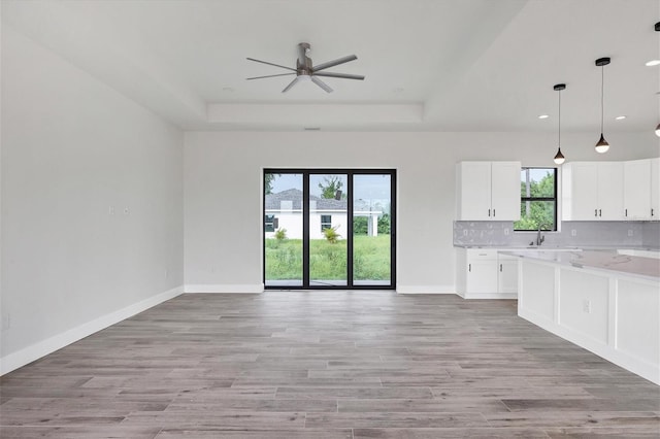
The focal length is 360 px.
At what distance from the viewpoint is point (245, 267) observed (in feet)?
20.9

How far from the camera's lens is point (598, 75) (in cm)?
387

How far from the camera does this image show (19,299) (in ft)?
10.00

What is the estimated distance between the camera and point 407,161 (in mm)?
6367

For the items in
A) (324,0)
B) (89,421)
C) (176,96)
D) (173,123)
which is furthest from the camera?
(173,123)

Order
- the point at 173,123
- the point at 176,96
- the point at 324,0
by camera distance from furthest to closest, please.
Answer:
the point at 173,123 > the point at 176,96 > the point at 324,0

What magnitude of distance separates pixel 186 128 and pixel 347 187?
9.66ft

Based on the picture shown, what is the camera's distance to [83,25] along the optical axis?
3062 millimetres

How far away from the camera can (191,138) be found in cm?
637

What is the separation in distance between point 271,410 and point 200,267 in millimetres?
4428

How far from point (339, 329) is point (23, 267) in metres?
3.07

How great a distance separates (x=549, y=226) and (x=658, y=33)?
13.1 feet

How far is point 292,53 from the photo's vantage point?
398 cm

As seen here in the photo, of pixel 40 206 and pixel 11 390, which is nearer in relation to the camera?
pixel 11 390

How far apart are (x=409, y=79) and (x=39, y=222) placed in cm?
437

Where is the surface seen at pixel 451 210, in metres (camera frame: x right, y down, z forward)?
(2.13, -0.15, 6.36)

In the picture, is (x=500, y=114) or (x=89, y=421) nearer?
(x=89, y=421)

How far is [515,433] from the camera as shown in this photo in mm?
2137

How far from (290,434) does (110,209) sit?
3520 millimetres

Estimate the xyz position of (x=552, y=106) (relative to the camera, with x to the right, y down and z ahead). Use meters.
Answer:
(3.03, -1.54, 4.93)

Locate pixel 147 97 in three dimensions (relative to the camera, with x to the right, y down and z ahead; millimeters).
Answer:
(-2338, -1570, 4645)

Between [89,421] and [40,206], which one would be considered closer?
[89,421]

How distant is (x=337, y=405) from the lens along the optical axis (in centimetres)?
245
